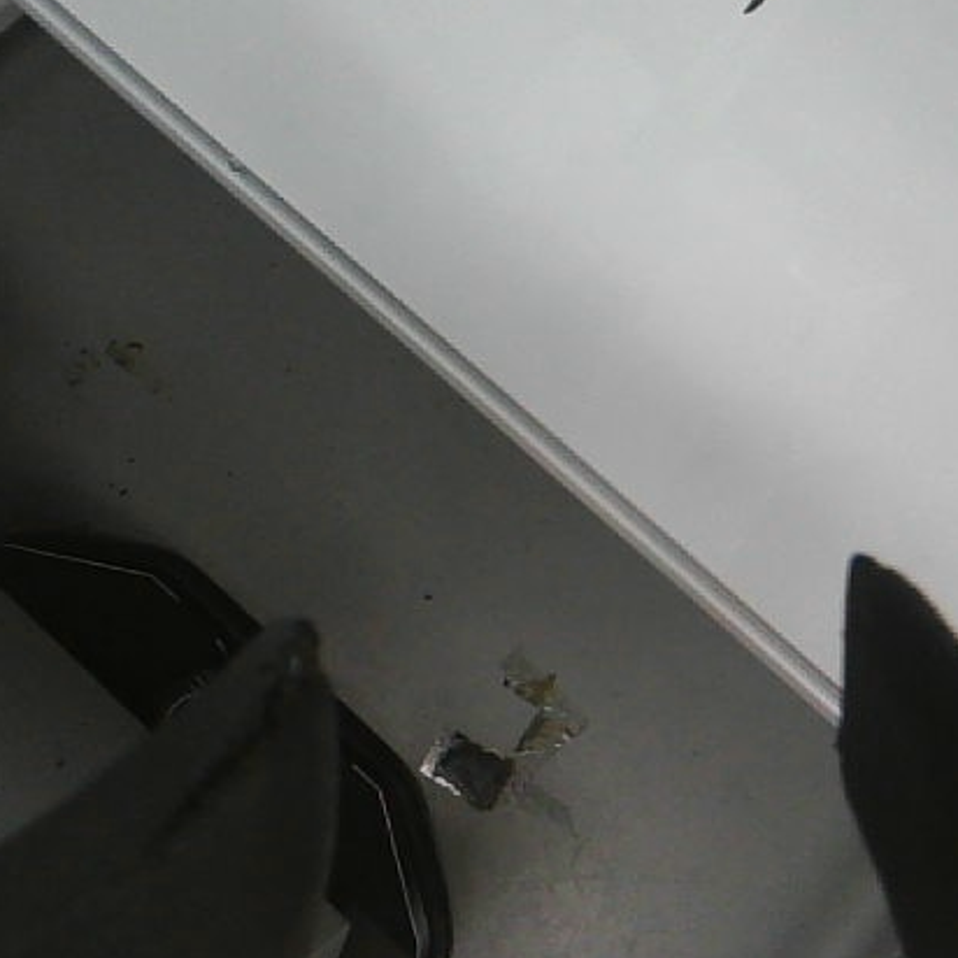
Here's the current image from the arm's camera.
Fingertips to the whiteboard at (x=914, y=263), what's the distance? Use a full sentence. Distance from the claw tips to the whiteboard at (x=914, y=263) is estimated at 0.251 m.
